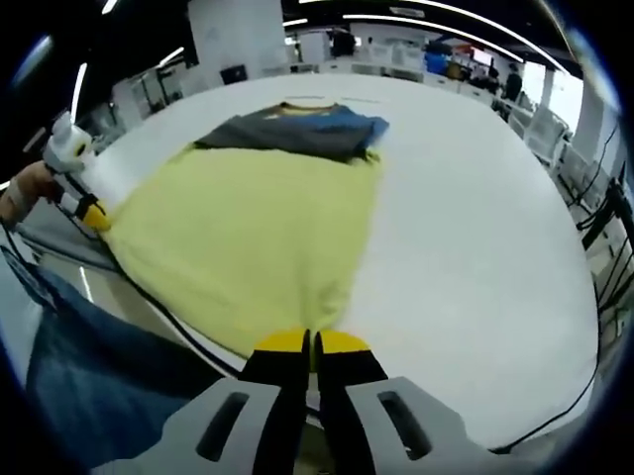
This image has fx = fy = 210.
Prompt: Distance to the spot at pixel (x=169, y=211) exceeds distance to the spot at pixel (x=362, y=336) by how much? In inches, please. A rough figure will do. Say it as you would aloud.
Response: Three inches.

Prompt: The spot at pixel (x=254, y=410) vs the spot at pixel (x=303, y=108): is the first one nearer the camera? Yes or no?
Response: Yes.

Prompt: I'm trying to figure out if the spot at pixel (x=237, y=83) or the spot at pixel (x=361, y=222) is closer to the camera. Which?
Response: The spot at pixel (x=361, y=222).

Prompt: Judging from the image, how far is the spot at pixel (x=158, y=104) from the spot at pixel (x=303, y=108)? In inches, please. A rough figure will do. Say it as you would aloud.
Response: Two hundred ninety-three inches.

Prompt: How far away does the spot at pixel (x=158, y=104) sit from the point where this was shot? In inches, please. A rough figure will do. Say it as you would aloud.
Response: One hundred sixty-nine inches.

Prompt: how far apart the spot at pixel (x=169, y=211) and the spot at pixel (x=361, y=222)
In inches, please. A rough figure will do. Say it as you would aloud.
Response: Eight inches.

